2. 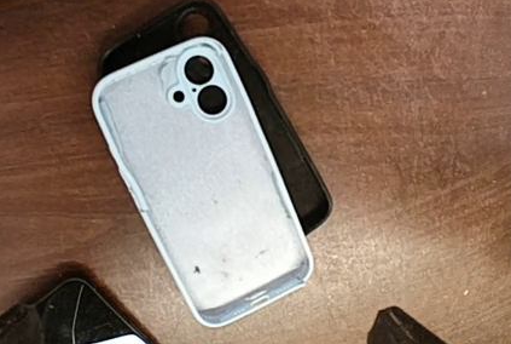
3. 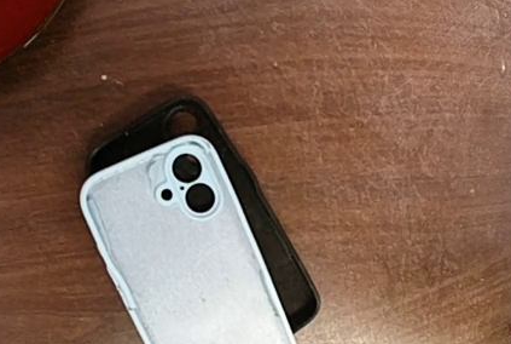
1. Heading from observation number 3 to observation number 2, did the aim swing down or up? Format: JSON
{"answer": "down"}
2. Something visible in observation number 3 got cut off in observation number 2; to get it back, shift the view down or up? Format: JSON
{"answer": "up"}
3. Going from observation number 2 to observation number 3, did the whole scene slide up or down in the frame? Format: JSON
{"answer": "down"}
